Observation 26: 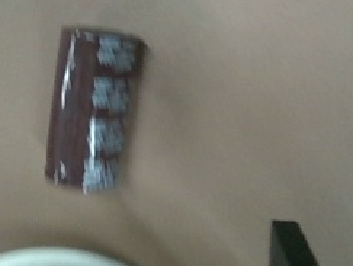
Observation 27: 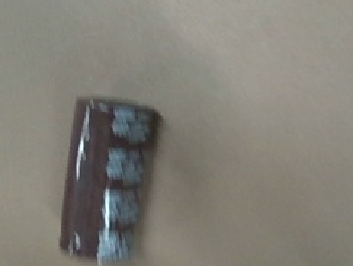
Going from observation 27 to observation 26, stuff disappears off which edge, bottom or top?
top

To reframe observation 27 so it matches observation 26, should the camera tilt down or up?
down

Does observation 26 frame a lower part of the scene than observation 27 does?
yes

